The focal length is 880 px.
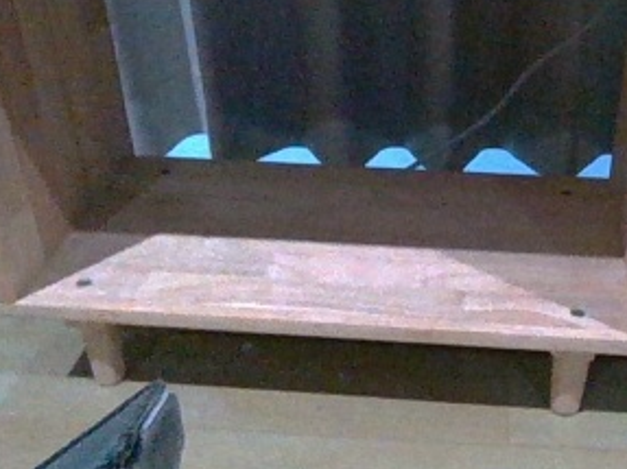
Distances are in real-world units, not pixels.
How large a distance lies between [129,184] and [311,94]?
8.65 inches

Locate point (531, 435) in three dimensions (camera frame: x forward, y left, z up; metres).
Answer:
(0.782, -0.201, -0.185)

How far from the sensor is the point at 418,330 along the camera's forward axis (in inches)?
30.40

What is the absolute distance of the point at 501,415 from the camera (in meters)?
0.805

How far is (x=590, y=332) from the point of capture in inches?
29.46

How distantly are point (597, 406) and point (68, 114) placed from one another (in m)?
0.581

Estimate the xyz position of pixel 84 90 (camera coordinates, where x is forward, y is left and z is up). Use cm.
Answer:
(90.7, 22.3, 14.3)

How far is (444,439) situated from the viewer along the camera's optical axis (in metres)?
0.791

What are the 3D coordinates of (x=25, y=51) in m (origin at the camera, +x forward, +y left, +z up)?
(0.800, 0.246, 0.159)

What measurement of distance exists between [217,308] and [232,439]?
12.1cm

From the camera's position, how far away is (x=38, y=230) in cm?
85.4

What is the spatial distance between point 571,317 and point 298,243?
0.279 metres

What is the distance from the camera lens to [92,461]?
87 millimetres

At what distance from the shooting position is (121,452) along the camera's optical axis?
3.51 inches

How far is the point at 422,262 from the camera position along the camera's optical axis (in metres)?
0.851

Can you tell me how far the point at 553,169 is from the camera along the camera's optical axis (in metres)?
0.977
